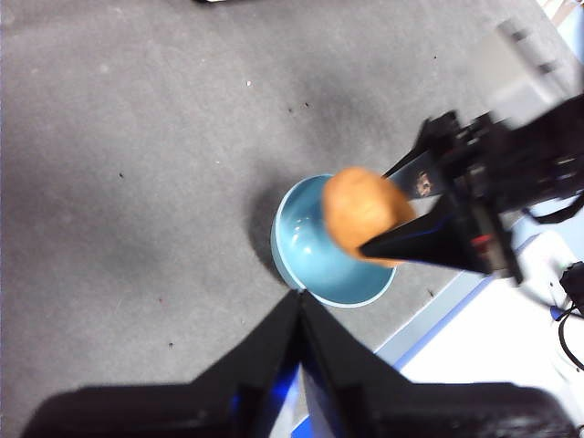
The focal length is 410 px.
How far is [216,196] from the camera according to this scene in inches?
15.04

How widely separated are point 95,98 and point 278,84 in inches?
7.32

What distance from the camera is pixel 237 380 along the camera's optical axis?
0.260ft

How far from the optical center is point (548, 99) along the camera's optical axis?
0.229 meters

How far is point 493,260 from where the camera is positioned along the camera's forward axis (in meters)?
0.242

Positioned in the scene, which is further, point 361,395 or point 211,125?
point 211,125

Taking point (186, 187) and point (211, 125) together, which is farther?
point (211, 125)

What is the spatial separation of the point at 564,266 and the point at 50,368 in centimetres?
59.0

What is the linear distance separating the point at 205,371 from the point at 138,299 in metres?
0.266

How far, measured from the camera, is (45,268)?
30.6 centimetres

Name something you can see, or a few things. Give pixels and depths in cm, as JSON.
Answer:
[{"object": "potato", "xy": [364, 213], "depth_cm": 28.3}, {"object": "bowl", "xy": [315, 256], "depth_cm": 39.9}]

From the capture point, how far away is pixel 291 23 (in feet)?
1.625

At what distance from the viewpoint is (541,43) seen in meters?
0.732

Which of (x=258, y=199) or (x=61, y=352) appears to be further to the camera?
(x=258, y=199)

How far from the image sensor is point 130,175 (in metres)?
0.355

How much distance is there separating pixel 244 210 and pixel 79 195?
136 mm

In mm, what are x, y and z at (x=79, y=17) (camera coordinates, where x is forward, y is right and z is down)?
(384, -202, -187)

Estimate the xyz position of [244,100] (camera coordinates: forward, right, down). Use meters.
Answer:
(0.430, -0.057, -0.123)
